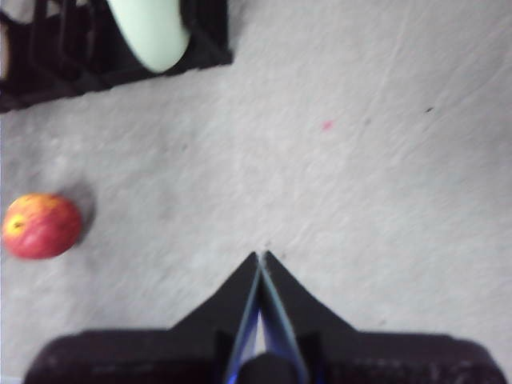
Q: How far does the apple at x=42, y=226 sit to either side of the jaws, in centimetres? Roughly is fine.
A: About 23 centimetres to the left.
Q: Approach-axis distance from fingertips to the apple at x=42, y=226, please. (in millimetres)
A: About 229 millimetres along the axis.
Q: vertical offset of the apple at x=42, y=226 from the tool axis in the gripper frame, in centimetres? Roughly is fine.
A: It's 10 centimetres down.
